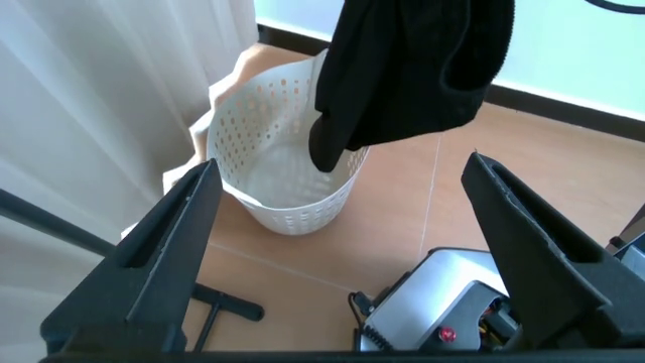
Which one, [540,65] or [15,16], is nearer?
[15,16]

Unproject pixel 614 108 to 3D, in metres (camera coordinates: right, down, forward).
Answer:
(1.061, -0.265, 1.187)

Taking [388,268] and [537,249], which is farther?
[388,268]

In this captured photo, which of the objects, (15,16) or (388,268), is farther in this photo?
(388,268)

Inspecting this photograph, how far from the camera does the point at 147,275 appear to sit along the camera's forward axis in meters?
0.10

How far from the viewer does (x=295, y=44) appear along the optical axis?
4.409 feet

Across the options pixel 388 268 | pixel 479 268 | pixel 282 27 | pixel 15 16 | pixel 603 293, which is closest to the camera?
pixel 603 293

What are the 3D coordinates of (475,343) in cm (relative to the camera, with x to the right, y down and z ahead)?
(32.3, 33.9, 68.6)

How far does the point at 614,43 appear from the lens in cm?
99.0

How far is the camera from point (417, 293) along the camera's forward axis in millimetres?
732

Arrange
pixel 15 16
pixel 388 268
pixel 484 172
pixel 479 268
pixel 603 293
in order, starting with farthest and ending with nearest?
pixel 388 268 > pixel 479 268 > pixel 15 16 > pixel 484 172 > pixel 603 293

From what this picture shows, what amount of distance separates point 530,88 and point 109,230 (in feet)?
4.81

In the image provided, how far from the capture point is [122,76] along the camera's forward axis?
28.49 inches

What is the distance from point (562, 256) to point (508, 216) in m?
0.03

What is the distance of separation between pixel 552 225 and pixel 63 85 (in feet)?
2.48

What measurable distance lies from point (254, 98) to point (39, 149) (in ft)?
1.59

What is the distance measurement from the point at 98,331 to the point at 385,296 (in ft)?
2.36

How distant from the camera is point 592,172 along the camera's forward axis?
120.6 centimetres

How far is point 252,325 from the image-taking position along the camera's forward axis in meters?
0.90

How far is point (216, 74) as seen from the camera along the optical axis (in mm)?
1126

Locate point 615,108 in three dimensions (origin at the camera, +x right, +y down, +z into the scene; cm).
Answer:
(106.3, -26.4, 118.6)

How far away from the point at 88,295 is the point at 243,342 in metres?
0.89

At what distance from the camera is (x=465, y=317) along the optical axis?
713 millimetres
